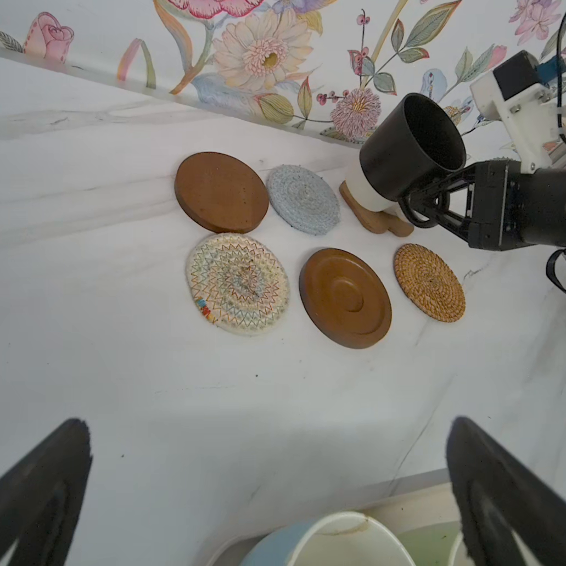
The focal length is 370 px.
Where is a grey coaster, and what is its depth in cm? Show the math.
Position in the image: (304, 202)
Endpoints: (273, 169), (332, 228)
Size in pixels = √((332 - 273)² + (228 - 169)²) = 83 px
Actual size ≈ 10.2 cm
Depth = focal length · actual size / size in pixels = 370 · 10.2 / 83 = 45.5 cm
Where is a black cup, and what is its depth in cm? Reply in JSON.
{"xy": [414, 149], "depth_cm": 34.2}
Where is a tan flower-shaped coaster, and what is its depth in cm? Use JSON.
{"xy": [425, 277], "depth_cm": 47.3}
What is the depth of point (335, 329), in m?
0.363
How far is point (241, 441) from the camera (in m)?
0.280
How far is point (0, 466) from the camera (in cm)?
22.0
